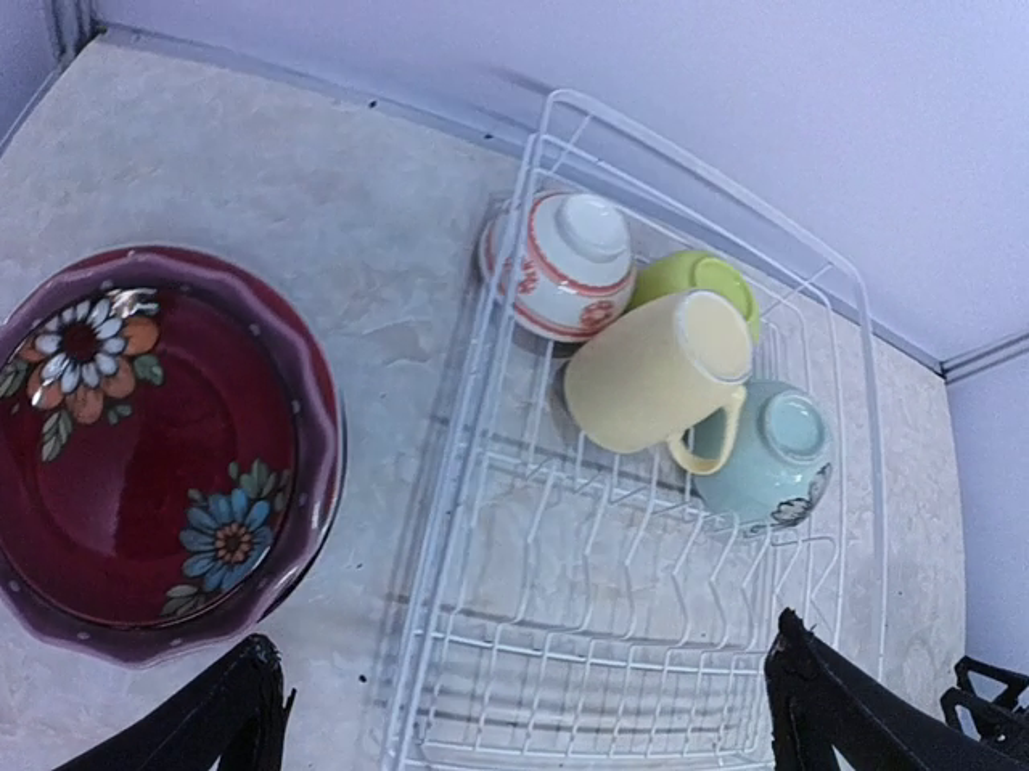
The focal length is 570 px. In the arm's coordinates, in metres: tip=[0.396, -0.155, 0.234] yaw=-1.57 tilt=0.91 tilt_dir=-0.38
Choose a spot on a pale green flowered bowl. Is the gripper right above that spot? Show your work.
Pale green flowered bowl: at (769, 453)
Going straight down, the gripper lands at: (346, 615)
Offset right in the image ≈ 0.243 m
Offset up in the image ≈ 0.093 m
Image right, in the arm's axes = (cos(yaw), sin(yaw)) = (cos(-1.57), sin(-1.57)) = (0.001, -1.000)
Image up, in the arm's axes = (-sin(yaw), cos(yaw)) = (1.000, 0.001)
Move = offset right × image right + offset up × image up = 0.243 × (0.001, -1.000) + 0.093 × (1.000, 0.001) = (0.093, -0.243) m
Goal = tip + move = (0.396, -0.155) + (0.093, -0.243) = (0.489, -0.398) m
Length of the move = √(0.093² + (-0.243)²) = 0.260 m
Lined up (within 0.02 m)? 0.260 ≥ 0.02, so no
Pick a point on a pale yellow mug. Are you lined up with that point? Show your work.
Pale yellow mug: at (651, 370)
Going straight down, the gripper lands at: (346, 615)
Offset right in the image ≈ 0.135 m
Offset up in the image ≈ 0.126 m
Image right, in the arm's axes = (cos(yaw), sin(yaw)) = (cos(-1.57), sin(-1.57)) = (0.001, -1.000)
Image up, in the arm's axes = (-sin(yaw), cos(yaw)) = (1.000, 0.001)
Move = offset right × image right + offset up × image up = 0.135 × (0.001, -1.000) + 0.126 × (1.000, 0.001) = (0.126, -0.135) m
Goal = tip + move = (0.396, -0.155) + (0.126, -0.135) = (0.522, -0.290) m
Length of the move = √(0.126² + (-0.135)²) = 0.185 m
Lined up (within 0.02 m)? 0.185 ≥ 0.02, so no
